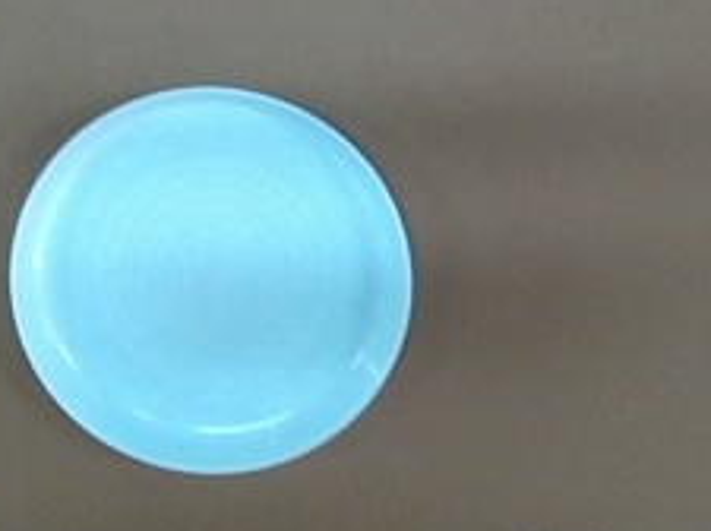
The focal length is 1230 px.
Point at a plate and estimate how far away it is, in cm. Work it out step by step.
Position in the image: (213, 267)
Edges: (11, 279), (409, 279)
Apparent span = 409 - 11 = 398 px
Physical span: about 18.6 cm
Distance = focal length * physical span / apparent span = 1230 * 18.6 / 398 = 57.5 cm
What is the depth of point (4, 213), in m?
0.58
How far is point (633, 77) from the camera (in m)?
0.56
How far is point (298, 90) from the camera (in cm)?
56.6
